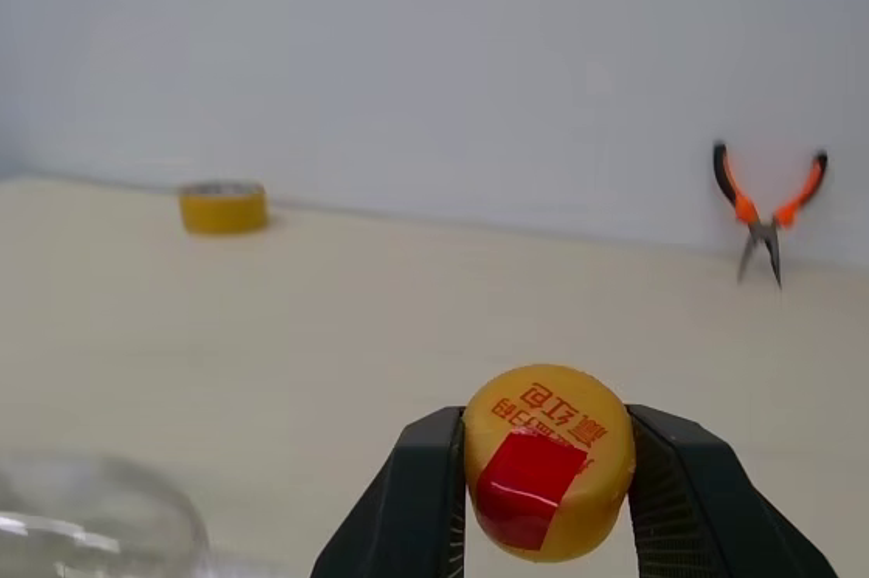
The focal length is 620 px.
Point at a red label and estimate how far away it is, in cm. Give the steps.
Position in the image: (523, 484)
Edges: (496, 538), (548, 439)
Span in pixels = sqrt((548 - 496)^2 + (538 - 439)^2) = 112 px
Actual span: about 1.6 cm
Distance from the camera = focal length * actual span / span in pixels = 620 * 1.6 / 112 = 8.9 cm
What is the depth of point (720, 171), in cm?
65.2
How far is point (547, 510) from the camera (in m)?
0.080
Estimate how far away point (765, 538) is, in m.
0.066
